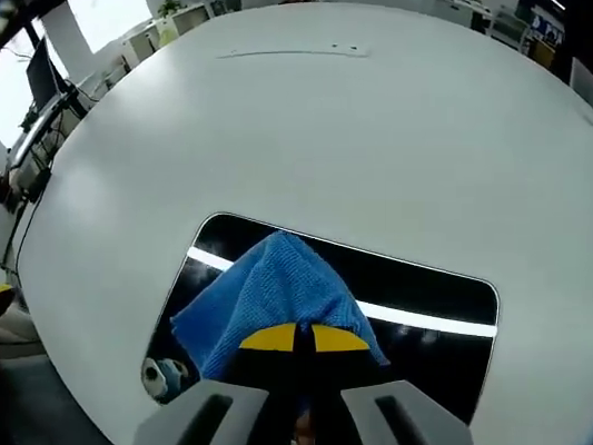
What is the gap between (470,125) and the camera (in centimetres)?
19.8

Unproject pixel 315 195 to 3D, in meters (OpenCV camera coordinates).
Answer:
(0.014, -0.021, 0.176)

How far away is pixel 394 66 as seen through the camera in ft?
0.877

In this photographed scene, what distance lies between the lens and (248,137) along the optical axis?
217mm

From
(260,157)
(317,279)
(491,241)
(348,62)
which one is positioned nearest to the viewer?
(317,279)

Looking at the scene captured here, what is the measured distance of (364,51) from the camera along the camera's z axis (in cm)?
29.8

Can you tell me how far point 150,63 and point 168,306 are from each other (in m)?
0.726

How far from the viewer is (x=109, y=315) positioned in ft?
0.480

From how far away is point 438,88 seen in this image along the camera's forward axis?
23.4cm

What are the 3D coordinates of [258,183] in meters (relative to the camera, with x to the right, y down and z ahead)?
(-0.031, -0.032, 0.188)

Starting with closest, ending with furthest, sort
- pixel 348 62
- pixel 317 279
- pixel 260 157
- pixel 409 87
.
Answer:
pixel 317 279 → pixel 260 157 → pixel 409 87 → pixel 348 62

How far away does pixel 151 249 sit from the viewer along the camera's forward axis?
0.563ft

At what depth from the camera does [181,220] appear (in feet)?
0.595

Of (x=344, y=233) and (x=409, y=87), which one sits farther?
(x=409, y=87)

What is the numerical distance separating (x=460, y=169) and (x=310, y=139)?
0.466ft

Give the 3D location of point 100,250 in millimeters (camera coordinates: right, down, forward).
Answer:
(-204, 30, 180)

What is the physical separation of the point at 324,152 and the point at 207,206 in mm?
109

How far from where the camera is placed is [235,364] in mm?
72

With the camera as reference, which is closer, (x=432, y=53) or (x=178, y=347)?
(x=178, y=347)

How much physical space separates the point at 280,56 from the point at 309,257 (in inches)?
13.83

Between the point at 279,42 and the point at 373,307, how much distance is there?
18.18 inches

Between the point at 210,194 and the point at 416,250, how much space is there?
0.167 metres

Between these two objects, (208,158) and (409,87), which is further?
(409,87)
